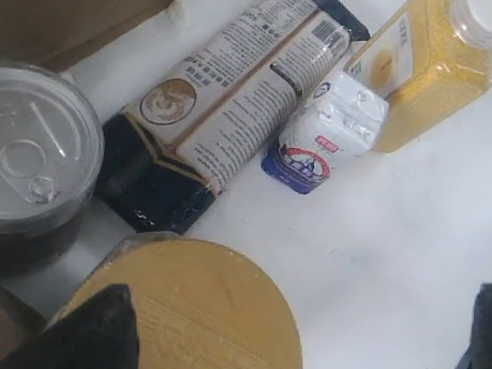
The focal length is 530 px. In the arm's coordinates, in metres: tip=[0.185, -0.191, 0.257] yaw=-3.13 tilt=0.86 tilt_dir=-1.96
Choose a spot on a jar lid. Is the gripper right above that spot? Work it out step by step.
Jar lid: pixel (203, 344)
Where the gripper would land: (202, 357)
Error right in the picture ~ 0.000 m
Error up in the picture ~ 0.004 m
Picture right, in the arm's axes = (cos(yaw), sin(yaw)) = (cos(-3.13), sin(-3.13)) = (-1.000, -0.012)
Picture up, in the arm's axes = (-sin(yaw), cos(yaw)) = (0.012, -1.000)
Move = error right * picture right + error up * picture up = 0.000 * (-1.000, -0.012) + 0.004 * (0.012, -1.000) = (0.000, -0.004) m
Goal = tip + move = (0.185, -0.191) + (0.000, -0.004) = (0.185, -0.195) m
Distance to move = sqrt(0.000**2 + (-0.004)**2) = 0.004 m
Lined up (within 0.02 m)? 0.004 < 0.02, so yes
